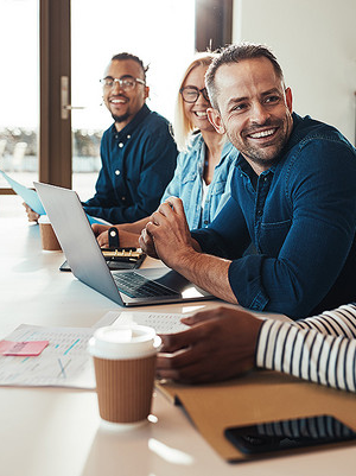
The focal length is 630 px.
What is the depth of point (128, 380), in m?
0.70
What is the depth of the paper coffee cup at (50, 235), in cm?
191.0
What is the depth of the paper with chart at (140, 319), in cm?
114.9
